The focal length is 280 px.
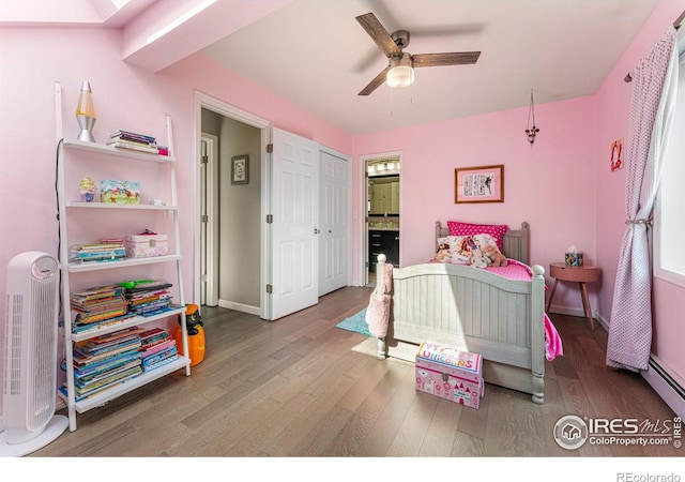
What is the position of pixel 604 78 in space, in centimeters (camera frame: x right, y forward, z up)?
(261, 282, 162)

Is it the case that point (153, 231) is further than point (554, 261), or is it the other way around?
point (554, 261)

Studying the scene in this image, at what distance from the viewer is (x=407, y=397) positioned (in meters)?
1.74

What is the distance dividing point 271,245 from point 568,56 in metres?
3.25

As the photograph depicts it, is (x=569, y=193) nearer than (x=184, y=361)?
No

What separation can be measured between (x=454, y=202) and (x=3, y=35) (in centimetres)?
419

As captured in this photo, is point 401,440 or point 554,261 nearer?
point 401,440

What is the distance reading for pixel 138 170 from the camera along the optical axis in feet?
6.59

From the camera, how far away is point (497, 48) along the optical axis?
2328 mm

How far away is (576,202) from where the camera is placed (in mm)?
3309

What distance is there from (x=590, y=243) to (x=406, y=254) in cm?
218

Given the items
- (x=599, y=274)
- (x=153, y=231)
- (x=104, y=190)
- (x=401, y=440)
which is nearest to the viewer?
(x=401, y=440)

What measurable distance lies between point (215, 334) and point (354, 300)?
185cm

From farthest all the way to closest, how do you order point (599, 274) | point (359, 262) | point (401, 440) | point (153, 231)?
1. point (359, 262)
2. point (599, 274)
3. point (153, 231)
4. point (401, 440)

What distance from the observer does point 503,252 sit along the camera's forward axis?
364cm

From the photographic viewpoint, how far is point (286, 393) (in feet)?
5.85

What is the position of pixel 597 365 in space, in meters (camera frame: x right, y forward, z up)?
(1.90, 2.10, -0.93)

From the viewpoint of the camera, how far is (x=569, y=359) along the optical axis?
2.22 metres

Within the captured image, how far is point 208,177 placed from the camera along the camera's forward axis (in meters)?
3.59

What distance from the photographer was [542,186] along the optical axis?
11.4 feet

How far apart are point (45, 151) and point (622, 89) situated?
4.30m

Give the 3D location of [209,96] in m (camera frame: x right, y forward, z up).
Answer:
(-1.17, 2.49, 1.27)

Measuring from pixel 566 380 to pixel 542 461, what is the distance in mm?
914
